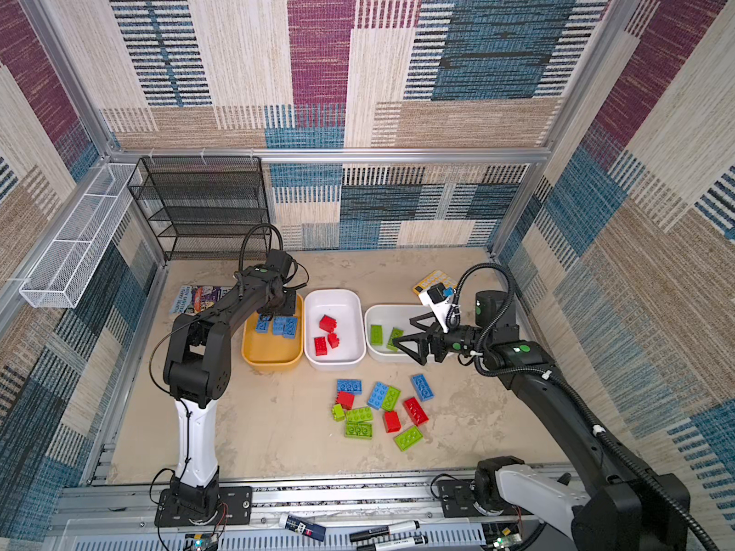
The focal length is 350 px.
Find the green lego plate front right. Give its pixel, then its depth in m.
(409, 437), 0.830 m
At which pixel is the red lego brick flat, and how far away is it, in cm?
(321, 343), 97.9 cm
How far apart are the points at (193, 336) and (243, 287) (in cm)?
13.8
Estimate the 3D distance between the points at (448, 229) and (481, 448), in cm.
71.5
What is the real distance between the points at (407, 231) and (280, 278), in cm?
63.3
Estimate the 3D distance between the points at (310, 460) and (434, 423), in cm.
31.5
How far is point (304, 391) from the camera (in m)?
0.911
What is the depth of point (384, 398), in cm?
88.6
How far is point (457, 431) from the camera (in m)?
0.849
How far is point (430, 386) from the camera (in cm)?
92.0
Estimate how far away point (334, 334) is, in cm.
100.2
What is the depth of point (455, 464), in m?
0.797
